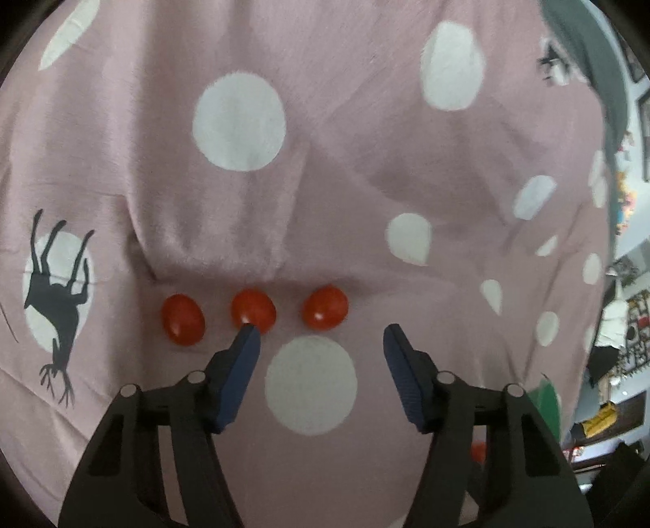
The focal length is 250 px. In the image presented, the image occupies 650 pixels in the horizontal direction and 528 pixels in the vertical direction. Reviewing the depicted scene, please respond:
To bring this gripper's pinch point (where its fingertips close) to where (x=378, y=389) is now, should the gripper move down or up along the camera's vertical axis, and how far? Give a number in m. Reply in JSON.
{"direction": "down", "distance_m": 0.062}

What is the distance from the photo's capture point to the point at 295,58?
0.410ft

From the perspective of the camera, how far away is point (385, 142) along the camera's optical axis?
179 mm

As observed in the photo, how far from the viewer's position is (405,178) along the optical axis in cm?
20.8

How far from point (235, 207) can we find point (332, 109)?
0.10 metres

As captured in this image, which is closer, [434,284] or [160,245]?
[160,245]

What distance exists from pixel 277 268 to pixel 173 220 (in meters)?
0.07

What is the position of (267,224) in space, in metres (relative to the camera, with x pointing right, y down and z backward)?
(-0.036, -0.025, -0.149)

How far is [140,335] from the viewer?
3.98 inches

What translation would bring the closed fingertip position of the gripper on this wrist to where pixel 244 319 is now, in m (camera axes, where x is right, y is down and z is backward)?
(-0.047, -0.004, -0.007)

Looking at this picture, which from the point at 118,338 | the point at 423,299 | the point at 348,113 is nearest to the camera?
the point at 118,338

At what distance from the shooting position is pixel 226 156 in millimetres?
134

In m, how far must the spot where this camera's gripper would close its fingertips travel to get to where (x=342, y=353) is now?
0.06

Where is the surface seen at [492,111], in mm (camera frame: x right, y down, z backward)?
(140, -130, -144)

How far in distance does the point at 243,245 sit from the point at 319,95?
11.9 centimetres

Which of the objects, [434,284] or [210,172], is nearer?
[210,172]

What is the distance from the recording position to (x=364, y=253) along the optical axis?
19.6cm

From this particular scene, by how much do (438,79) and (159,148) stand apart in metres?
0.19

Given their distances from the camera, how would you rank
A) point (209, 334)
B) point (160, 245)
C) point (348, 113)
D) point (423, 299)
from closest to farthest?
point (160, 245) → point (209, 334) → point (348, 113) → point (423, 299)

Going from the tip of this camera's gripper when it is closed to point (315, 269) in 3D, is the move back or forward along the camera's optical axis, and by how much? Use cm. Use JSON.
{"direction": "forward", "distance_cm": 3.4}

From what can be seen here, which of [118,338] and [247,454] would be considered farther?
[247,454]

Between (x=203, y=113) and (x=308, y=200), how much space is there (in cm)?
9.4

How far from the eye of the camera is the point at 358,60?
0.13m

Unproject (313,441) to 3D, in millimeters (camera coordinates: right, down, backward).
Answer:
(-8, 117, -136)

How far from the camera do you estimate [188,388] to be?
68 millimetres

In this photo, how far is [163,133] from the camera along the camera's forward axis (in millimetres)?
100
